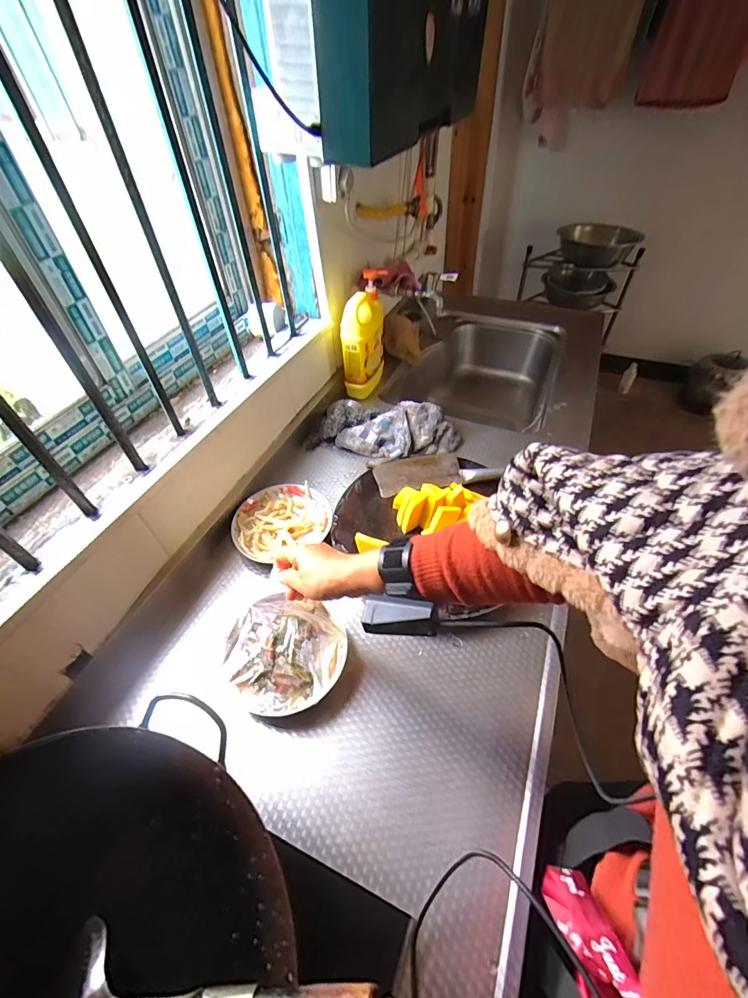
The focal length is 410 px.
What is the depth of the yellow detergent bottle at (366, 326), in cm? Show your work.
Edges: (364, 270), (360, 400)
Actual size ≈ 30.1 cm
Size in pixels = √((364 - 360)² + (400 - 270)²) = 130 px
Distance from the camera = focal length × actual size / size in pixels = 410 × 30.1 / 130 = 94.9 cm
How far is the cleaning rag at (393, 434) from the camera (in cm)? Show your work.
Edges: (308, 438), (461, 440)
Actual size ≈ 33.0 cm
Size in pixels = √((461 - 308)² + (440 - 438)²) = 153 px
Distance from the camera = focal length × actual size / size in pixels = 410 × 33.0 / 153 = 88.4 cm
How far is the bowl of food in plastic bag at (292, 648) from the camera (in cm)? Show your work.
Edges: (223, 655), (347, 655)
Actual size ≈ 17.0 cm
Size in pixels = 347 - 223 = 124 px
Distance from the camera = focal length × actual size / size in pixels = 410 × 17.0 / 124 = 56.2 cm
